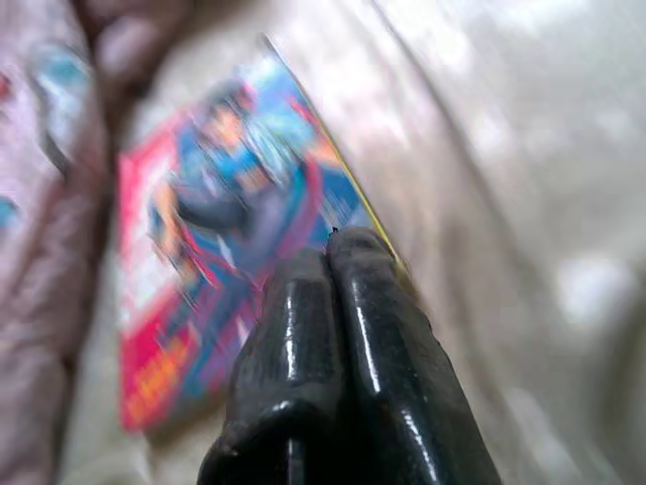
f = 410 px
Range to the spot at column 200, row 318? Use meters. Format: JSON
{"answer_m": 0.192}

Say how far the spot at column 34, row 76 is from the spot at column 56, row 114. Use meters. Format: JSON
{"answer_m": 0.054}

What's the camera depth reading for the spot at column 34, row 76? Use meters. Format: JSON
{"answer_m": 0.334}

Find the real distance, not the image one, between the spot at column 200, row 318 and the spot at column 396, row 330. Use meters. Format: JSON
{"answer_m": 0.150}

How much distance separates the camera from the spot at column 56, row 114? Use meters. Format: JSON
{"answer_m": 0.313}

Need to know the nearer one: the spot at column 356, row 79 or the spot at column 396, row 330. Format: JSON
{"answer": "spot at column 396, row 330"}

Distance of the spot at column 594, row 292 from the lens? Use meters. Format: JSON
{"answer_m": 0.127}

